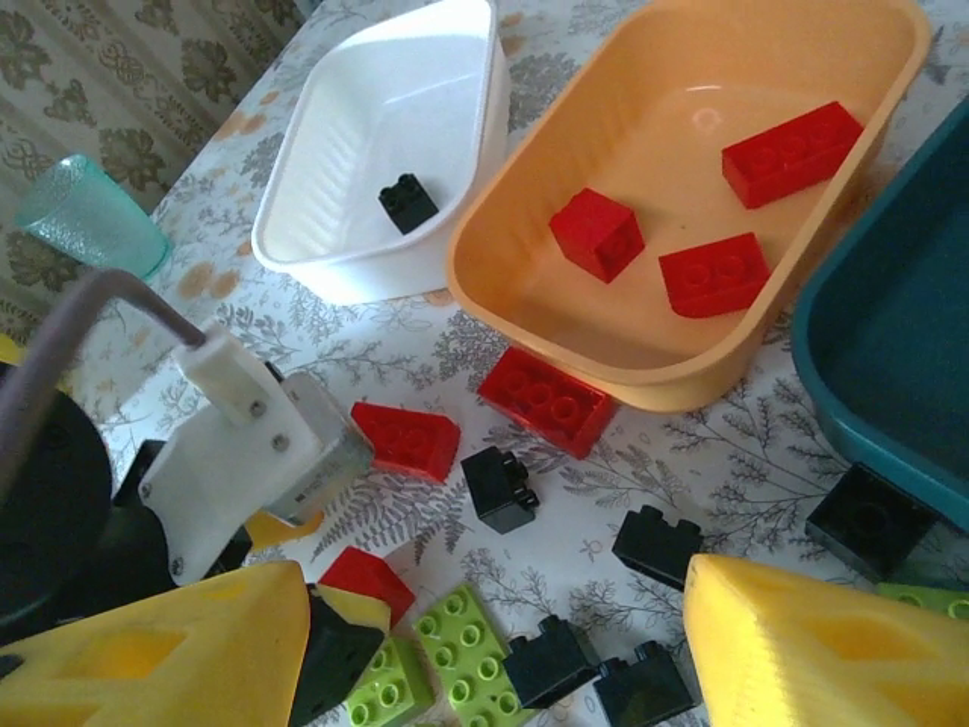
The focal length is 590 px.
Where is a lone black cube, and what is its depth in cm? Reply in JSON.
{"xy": [406, 202], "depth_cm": 41.3}
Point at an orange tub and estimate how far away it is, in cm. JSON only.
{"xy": [682, 123], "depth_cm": 37.6}
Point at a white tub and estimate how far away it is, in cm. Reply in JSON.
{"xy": [411, 106], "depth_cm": 50.5}
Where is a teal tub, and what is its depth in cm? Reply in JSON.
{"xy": [894, 303], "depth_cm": 27.0}
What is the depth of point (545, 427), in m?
0.293
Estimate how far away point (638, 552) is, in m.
0.237
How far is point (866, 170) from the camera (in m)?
0.283
